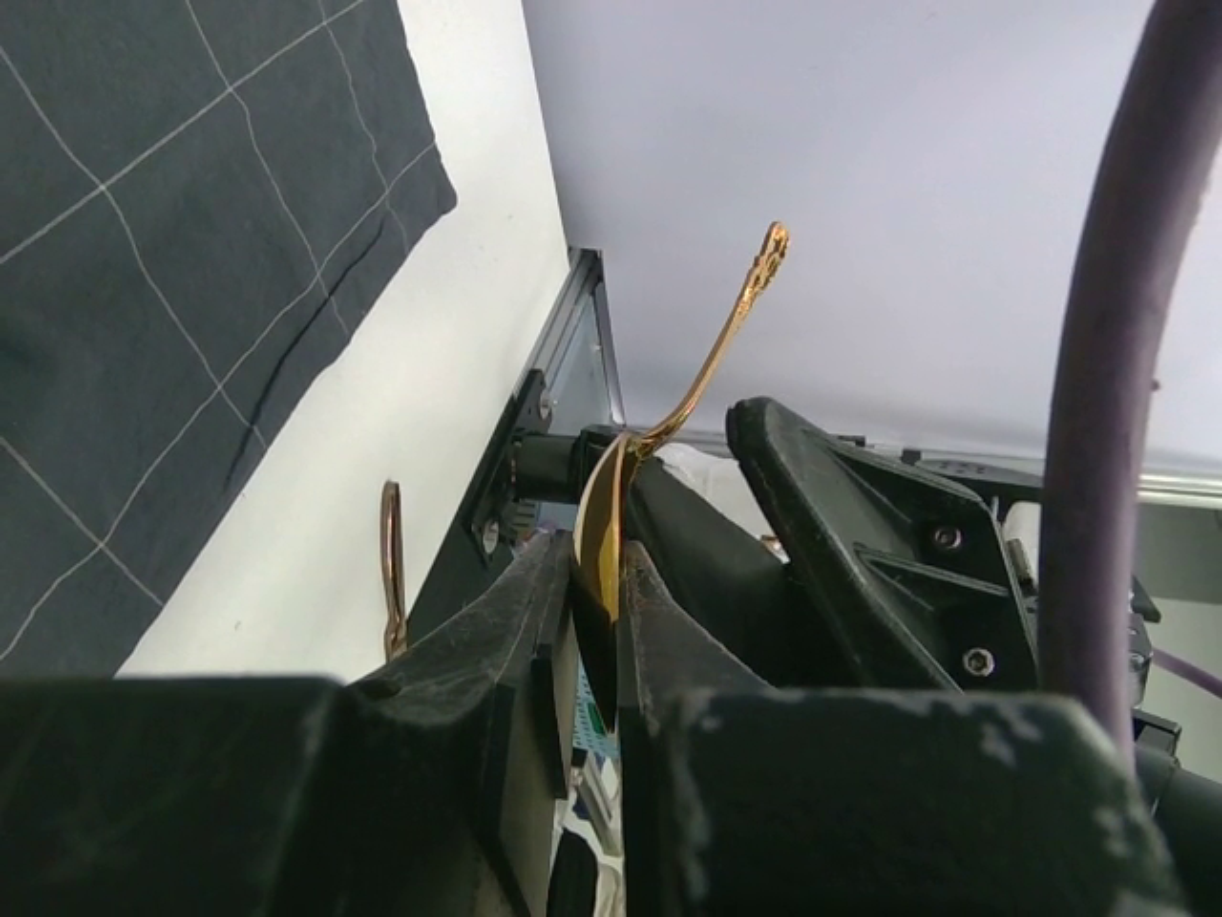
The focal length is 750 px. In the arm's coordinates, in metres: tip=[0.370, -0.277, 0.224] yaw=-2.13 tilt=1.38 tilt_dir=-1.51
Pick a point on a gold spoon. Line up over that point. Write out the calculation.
Gold spoon: at (596, 539)
Spot straight below the gripper: (596, 546)
Error right in the image ~ -0.022 m
Error up in the image ~ 0.011 m
Image right, in the arm's axes = (cos(yaw), sin(yaw)) = (cos(-2.13), sin(-2.13)) = (-0.531, -0.848)
Image up, in the arm's axes = (-sin(yaw), cos(yaw)) = (0.848, -0.531)
Move = error right * image right + error up * image up = -0.022 * (-0.531, -0.848) + 0.011 * (0.848, -0.531) = (0.021, 0.013) m
Target = tip + move = (0.370, -0.277) + (0.021, 0.013) = (0.391, -0.264) m
Length of the move = sqrt(0.021**2 + 0.013**2) = 0.025 m
Lined up before moving (within 0.02 m)? 0.025 >= 0.02, so no
